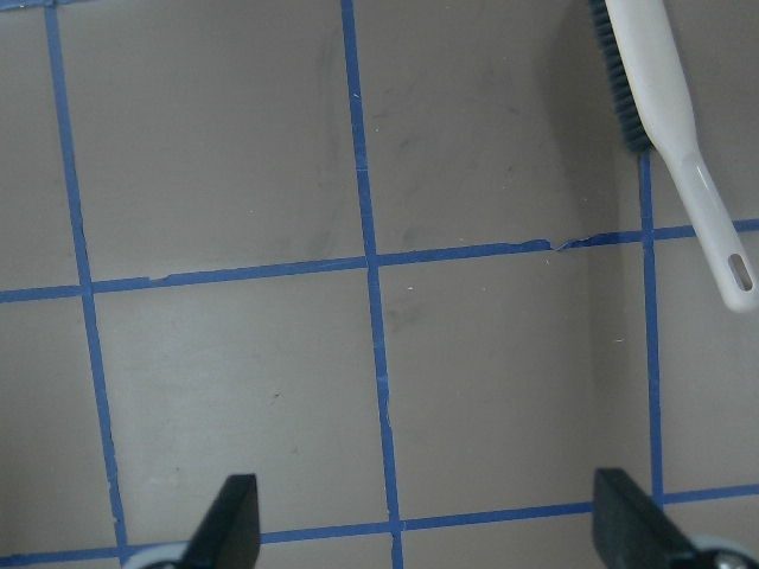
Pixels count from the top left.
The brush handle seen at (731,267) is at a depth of 39.4cm.
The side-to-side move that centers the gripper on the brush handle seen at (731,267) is 23.9cm to the right.
